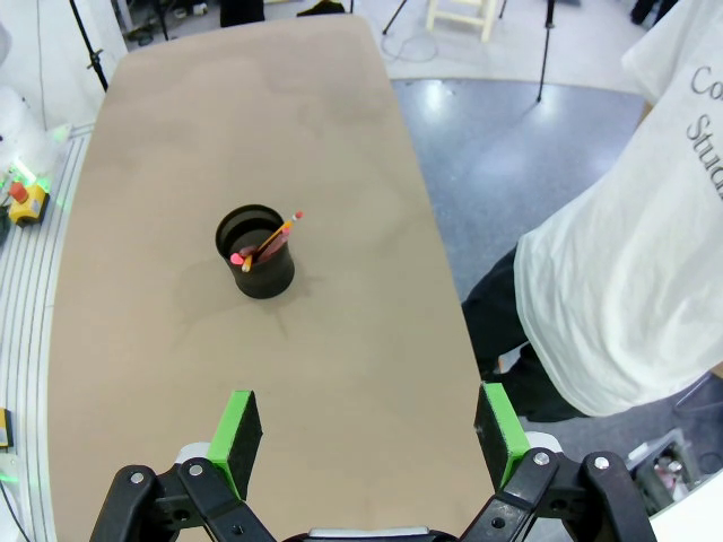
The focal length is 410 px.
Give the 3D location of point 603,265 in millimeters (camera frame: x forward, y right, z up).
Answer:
(447, 298, 17)

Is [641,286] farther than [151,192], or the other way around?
[151,192]

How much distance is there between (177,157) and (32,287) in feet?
1.425

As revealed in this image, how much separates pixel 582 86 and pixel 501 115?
2.730 feet

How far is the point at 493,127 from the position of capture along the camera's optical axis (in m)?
1.986

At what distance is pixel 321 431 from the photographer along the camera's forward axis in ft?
1.506

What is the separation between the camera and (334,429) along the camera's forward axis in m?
0.461

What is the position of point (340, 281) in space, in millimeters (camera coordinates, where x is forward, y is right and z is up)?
(542, -29, -2)

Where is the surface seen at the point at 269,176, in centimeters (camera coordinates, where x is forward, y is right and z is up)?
(61.3, -14.4, 16.0)

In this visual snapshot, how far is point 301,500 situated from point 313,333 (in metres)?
0.207

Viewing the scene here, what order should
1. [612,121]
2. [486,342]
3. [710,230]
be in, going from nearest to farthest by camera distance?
[710,230]
[486,342]
[612,121]

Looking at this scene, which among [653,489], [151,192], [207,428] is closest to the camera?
[207,428]

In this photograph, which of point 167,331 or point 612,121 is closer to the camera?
point 167,331

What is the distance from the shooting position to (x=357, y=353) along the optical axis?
502 mm

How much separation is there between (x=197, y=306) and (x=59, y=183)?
615 millimetres

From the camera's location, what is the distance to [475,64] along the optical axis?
87.36 inches

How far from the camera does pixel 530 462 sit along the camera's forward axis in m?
0.092

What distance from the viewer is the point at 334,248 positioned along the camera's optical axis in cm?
56.3

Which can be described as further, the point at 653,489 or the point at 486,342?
the point at 653,489

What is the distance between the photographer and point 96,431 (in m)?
0.435

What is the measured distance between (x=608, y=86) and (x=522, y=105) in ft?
2.941

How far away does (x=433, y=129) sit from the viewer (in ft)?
6.383

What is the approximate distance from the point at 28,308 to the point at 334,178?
670 mm
